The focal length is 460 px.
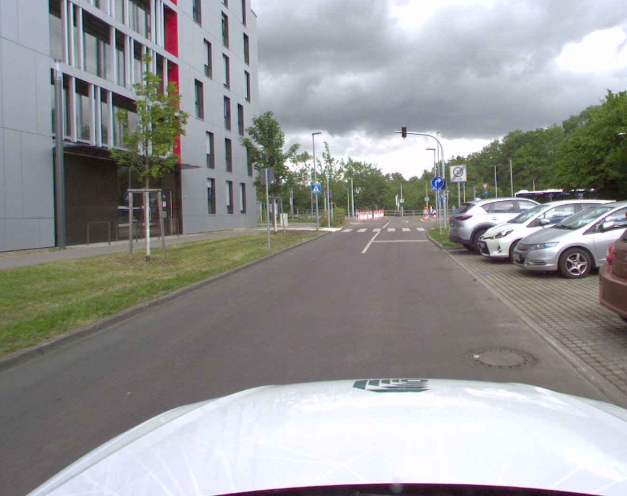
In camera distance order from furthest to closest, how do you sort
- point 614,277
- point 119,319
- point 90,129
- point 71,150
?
point 90,129 → point 71,150 → point 119,319 → point 614,277

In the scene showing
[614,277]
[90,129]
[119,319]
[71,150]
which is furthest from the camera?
[90,129]

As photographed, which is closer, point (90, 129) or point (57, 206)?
point (57, 206)

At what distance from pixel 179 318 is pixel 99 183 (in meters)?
15.2

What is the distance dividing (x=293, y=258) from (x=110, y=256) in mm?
4903

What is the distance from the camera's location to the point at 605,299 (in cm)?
461

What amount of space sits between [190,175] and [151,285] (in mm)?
18286

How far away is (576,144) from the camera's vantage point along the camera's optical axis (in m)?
20.6

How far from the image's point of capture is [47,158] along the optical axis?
17.3 meters

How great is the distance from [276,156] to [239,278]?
13.9 metres

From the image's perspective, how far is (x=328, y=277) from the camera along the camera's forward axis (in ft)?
34.4

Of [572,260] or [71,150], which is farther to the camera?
[71,150]

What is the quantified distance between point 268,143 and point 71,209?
9.27 meters

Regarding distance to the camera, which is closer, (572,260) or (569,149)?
(572,260)

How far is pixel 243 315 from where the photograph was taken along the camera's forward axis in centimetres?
698

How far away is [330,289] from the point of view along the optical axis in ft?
29.0

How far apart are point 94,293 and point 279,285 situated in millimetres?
3144

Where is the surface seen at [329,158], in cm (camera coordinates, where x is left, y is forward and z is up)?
(-160, 3978, 778)

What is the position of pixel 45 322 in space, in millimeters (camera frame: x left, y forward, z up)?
(3263, 6454, -879)

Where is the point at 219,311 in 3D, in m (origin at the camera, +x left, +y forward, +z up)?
(1.34, 7.33, -0.92)

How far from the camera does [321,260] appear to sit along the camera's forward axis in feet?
45.2

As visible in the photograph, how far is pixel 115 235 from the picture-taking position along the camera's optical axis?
2031cm

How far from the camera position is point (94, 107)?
19.7m
